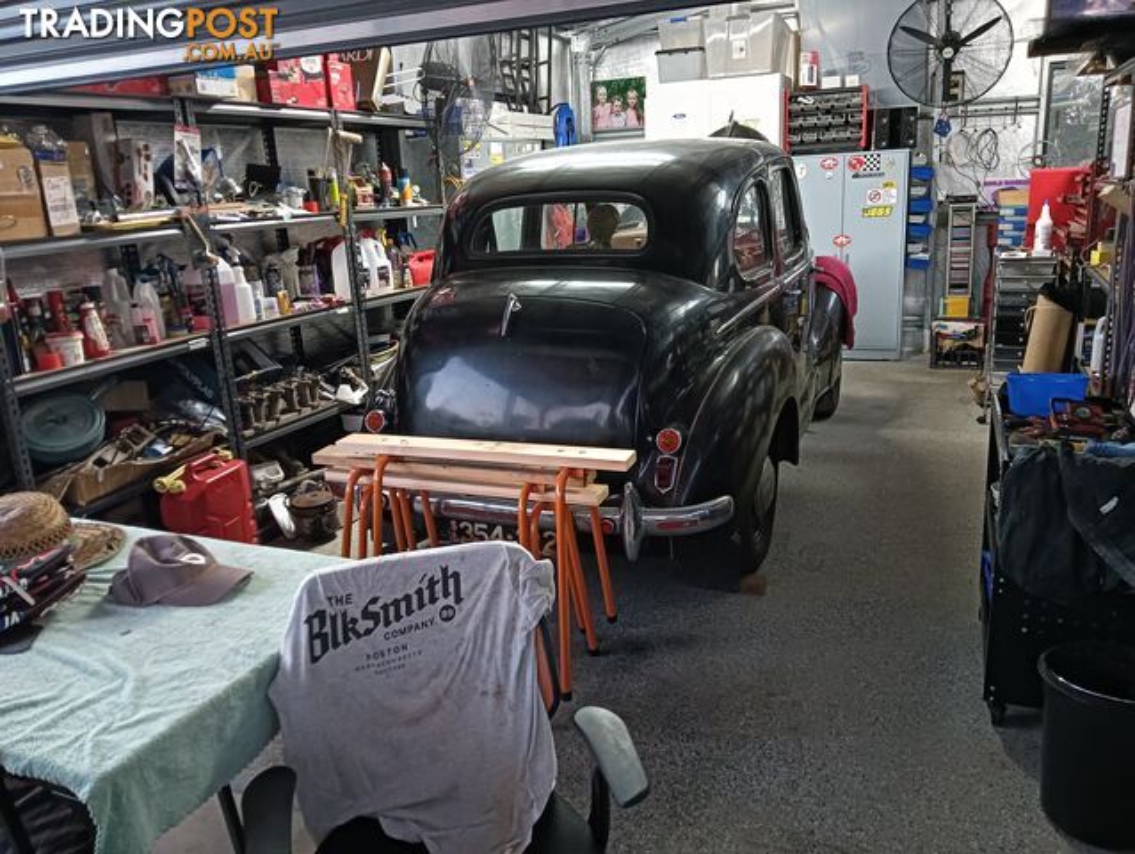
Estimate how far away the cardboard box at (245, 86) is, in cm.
420.3
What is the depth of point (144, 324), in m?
3.807
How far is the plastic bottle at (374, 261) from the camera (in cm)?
518.4
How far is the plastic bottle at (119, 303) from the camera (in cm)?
378.7
